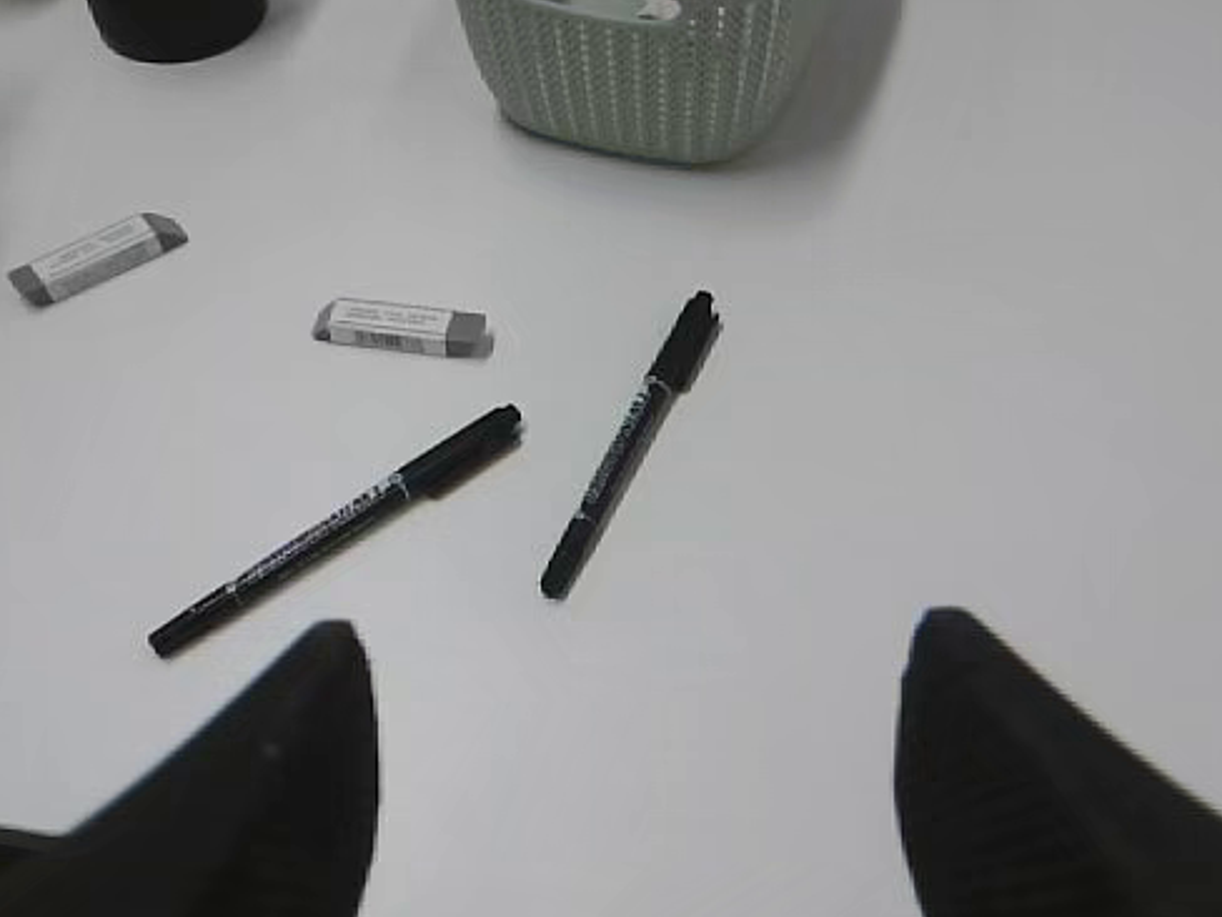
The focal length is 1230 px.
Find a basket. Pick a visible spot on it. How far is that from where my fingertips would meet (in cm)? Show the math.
Where the fingertips would meet: pixel (644, 713), depth: about 12.1 cm
Basket: pixel (692, 86), depth: about 47.3 cm
Forward = object depth - fingertip depth = 47.3 - 12.1 = 35.2 cm
Right of the fingertips: about 1.5 cm
Down from the fingertips: about -16.7 cm
Total distance = sqrt(forward^2 + right^2 + down^2) = sqrt(35.2^2 + 1.5^2 + (-16.7)^2) = 39.0 cm
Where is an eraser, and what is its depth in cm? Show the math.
Pixel: (91, 261)
Edge pixels: (21, 292), (176, 223)
Apparent size = sqrt((176 - 21)^2 + (292 - 223)^2) = 170 px
Actual size: about 6.2 cm
Distance = focal length * actual size / apparent size = 1230 * 6.2 / 170 = 44.9 cm
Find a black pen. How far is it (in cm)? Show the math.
Pixel: (477, 444)
Edge pixels: (157, 650), (520, 419)
Apparent size = sqrt((520 - 157)^2 + (650 - 419)^2) = 430 px
Actual size: about 13.6 cm
Distance = focal length * actual size / apparent size = 1230 * 13.6 / 430 = 38.9 cm
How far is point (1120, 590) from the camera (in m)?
0.391
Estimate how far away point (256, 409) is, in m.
0.437
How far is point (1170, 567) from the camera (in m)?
0.396
